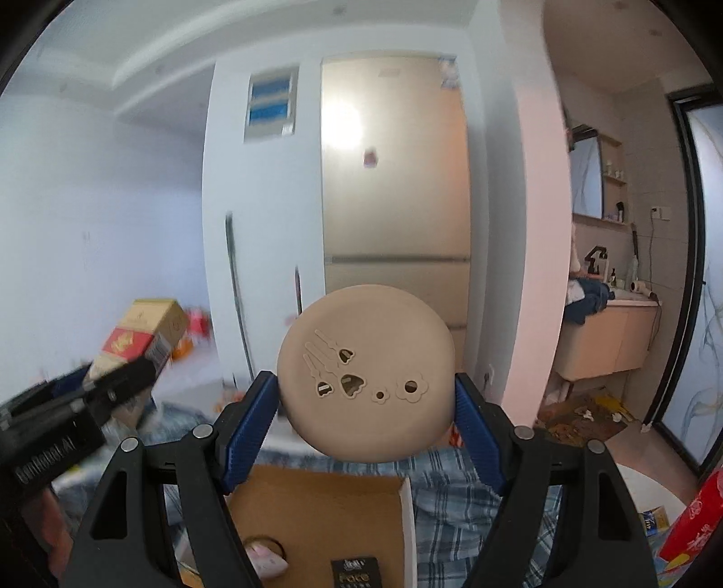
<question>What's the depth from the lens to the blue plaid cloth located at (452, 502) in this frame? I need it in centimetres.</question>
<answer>27.7</answer>
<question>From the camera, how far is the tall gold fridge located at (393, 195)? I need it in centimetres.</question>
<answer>89.0</answer>
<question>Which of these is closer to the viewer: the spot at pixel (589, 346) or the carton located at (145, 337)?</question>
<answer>carton located at (145, 337)</answer>
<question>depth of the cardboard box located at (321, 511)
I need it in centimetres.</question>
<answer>27.4</answer>
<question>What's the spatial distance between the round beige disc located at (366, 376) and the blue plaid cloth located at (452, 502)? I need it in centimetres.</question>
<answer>30.8</answer>
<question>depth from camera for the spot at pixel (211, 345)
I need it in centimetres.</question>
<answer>252.8</answer>
